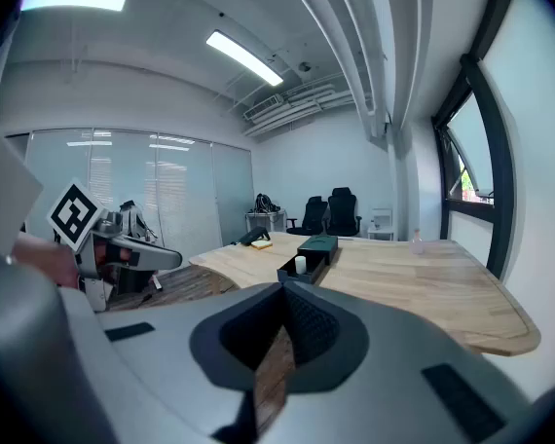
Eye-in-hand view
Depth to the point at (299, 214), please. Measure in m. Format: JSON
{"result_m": 3.21}
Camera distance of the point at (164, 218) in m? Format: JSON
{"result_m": 2.17}
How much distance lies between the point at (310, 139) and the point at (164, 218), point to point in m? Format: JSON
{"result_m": 3.18}
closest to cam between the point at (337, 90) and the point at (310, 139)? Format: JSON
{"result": "point at (337, 90)"}
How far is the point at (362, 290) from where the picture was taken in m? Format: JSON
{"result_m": 0.39}
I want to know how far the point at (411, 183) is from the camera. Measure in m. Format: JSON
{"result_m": 1.43}
